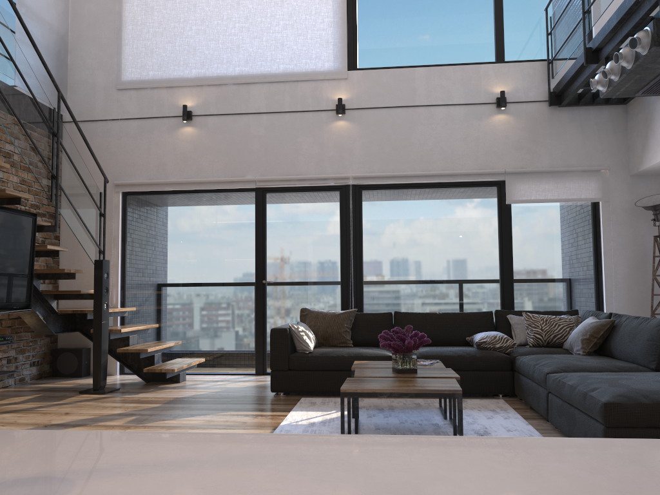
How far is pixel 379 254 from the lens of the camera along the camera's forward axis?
20.2 feet

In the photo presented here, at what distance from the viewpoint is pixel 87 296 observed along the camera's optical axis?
5406 mm

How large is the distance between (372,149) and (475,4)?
1949 millimetres

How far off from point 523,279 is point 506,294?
0.24 meters

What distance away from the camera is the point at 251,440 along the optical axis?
63cm

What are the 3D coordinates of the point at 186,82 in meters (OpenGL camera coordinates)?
(-1.61, 1.95, -6.42)

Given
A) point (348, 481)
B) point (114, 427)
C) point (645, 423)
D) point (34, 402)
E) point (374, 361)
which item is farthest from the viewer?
point (34, 402)

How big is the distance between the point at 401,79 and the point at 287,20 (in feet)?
4.73

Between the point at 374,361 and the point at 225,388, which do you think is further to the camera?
the point at 225,388

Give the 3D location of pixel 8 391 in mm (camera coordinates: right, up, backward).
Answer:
(-2964, -1248, -5273)

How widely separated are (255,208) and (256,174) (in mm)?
367

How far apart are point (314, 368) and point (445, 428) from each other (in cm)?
150

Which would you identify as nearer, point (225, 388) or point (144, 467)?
point (144, 467)

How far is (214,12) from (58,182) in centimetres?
293

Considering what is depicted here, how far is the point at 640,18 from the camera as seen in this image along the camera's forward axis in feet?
13.3

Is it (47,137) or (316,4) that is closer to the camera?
(47,137)

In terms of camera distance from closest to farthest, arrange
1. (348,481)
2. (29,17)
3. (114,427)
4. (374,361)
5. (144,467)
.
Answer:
(348,481) → (144,467) → (114,427) → (374,361) → (29,17)

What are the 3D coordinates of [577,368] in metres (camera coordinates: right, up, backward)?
(1.63, -0.74, -3.78)

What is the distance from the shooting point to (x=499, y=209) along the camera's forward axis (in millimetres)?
6053

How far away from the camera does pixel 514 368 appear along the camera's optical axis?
4710mm

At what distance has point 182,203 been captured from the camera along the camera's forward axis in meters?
6.41

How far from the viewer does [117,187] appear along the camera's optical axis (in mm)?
6415

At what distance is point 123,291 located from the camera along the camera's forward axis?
6.39 metres
